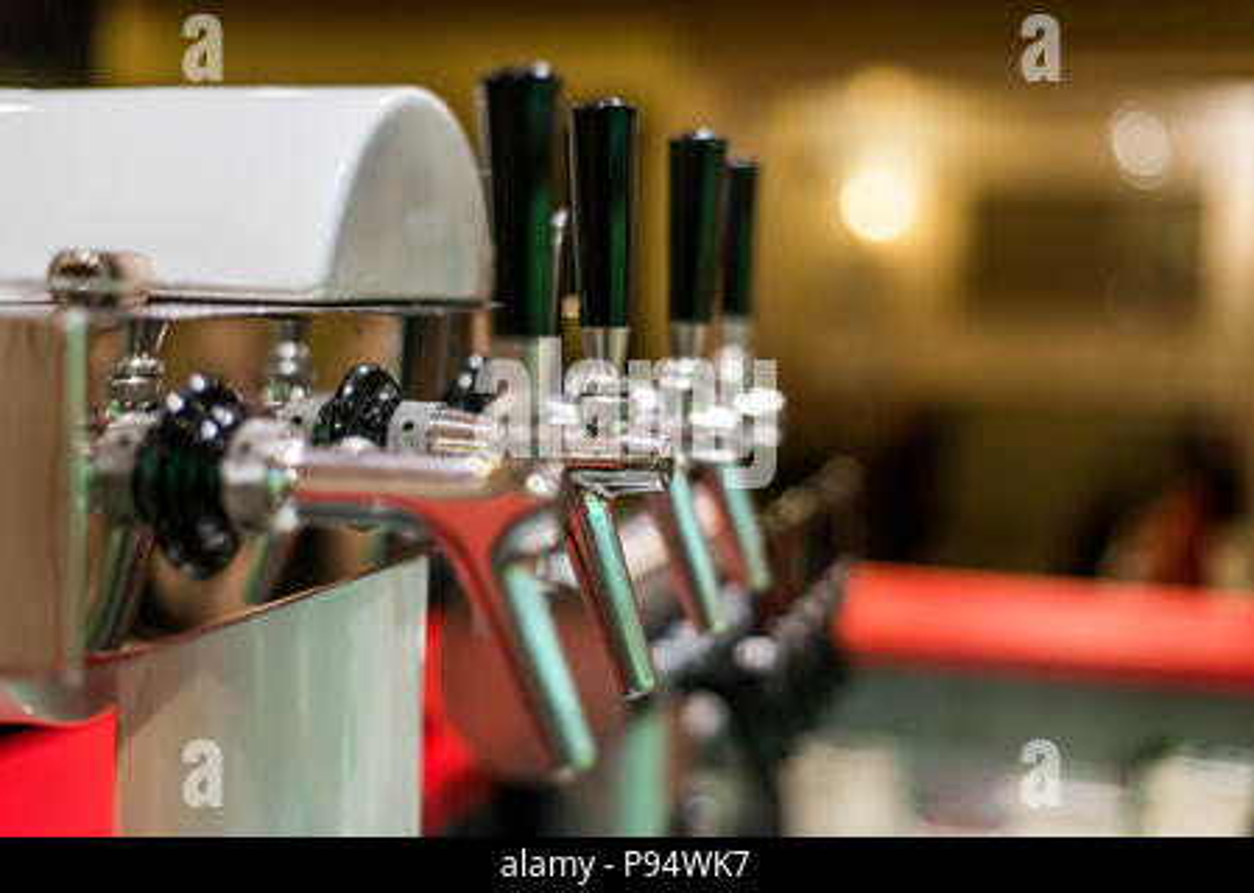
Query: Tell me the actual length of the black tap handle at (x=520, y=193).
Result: 8.0 centimeters
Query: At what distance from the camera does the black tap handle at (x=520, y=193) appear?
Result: 69.8 centimeters
